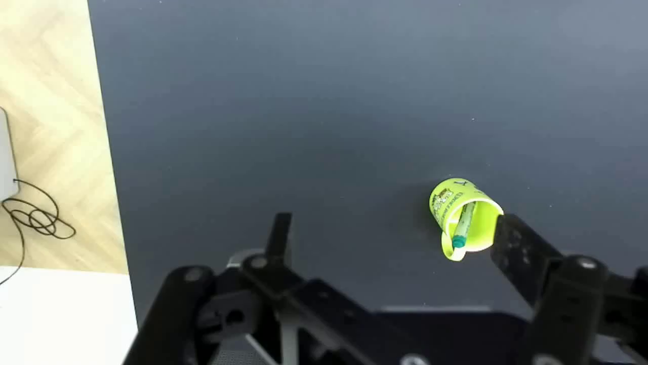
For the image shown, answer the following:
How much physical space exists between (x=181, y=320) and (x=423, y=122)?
1.808 feet

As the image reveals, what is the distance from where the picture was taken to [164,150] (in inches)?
23.63

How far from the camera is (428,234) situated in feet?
2.158

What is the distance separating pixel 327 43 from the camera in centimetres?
54.9

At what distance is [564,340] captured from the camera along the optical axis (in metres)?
0.076

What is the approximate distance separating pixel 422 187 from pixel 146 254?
500mm

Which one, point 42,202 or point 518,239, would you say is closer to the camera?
point 518,239

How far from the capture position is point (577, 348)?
73 mm

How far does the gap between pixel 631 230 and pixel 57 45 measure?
1672 millimetres

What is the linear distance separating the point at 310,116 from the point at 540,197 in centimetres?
41.6

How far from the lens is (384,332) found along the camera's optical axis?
77 millimetres

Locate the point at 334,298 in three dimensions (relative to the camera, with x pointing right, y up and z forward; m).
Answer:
(0.002, -0.028, 0.092)

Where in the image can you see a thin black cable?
(47, 219)

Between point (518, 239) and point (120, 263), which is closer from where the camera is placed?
point (518, 239)

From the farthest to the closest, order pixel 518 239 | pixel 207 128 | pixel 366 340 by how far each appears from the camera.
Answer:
pixel 207 128
pixel 518 239
pixel 366 340

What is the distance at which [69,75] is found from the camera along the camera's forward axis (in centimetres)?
129.4

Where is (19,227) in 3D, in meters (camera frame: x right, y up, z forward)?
(-1.214, -0.173, 1.477)

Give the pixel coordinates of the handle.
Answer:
(450,248)

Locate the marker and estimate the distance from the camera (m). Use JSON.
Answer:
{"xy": [463, 225], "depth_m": 0.556}

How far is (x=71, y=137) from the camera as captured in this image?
1.361 meters
